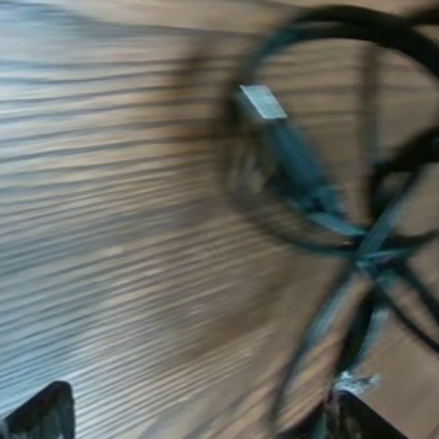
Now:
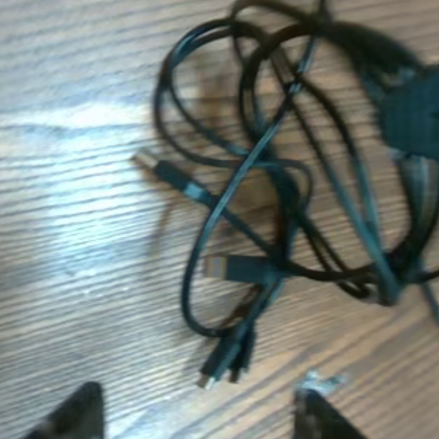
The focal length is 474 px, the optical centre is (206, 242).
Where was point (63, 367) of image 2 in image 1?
[65, 379]
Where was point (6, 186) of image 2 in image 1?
out of view
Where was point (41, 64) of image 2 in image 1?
out of view
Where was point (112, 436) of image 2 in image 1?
out of view
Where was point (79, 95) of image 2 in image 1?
out of view
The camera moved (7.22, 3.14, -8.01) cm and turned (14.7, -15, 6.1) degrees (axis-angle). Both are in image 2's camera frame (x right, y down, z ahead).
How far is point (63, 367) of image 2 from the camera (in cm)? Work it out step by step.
In image 1: (65, 379)
Lens distortion: small
With the camera's turn undone = (65, 379) rotated by (-14.7, 15, -6.1) degrees = (208, 525)
Disparity in y = 525 - 367 = 158 px
Pixels from centre = 525 - 242 = 283 px
Depth = (focal length * move down - pixels from centre * move ahead) / disparity = (474 * 3.14 - 283 * (-8.01)) / 158 = (1488.36 - (-2266.83)) / 158 = 3755.19 / 158 = 23.8 cm
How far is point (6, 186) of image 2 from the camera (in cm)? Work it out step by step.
In image 1: out of view, so can't triangulate
Depth ≈ 22.7 cm
